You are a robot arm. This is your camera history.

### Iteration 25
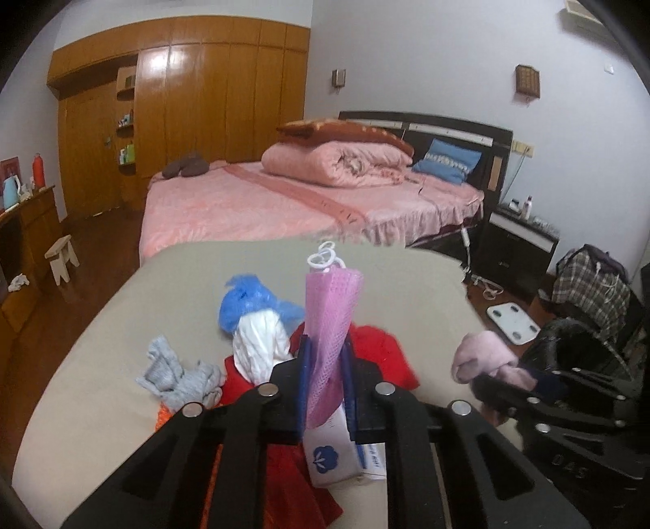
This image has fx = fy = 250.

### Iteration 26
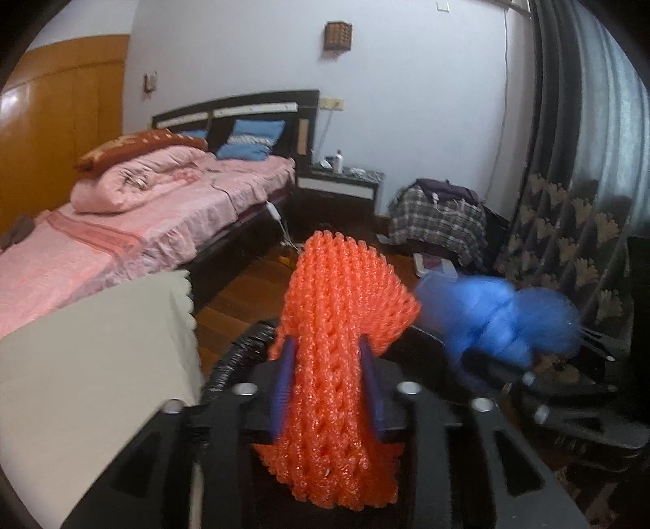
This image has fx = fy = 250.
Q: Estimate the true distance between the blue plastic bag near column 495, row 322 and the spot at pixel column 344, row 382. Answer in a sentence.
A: I get 4.4 inches.
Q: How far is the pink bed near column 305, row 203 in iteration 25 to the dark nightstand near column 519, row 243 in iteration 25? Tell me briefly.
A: Close to 49.1 inches.
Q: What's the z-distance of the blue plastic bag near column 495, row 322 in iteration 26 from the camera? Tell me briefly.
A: Estimated at 5.2 inches.
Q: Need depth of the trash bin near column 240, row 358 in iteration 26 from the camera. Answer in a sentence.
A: The trash bin near column 240, row 358 in iteration 26 sits about 9.7 inches away.
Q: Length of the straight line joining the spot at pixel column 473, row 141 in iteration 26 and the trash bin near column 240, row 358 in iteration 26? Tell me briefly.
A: About 69.0 inches apart.
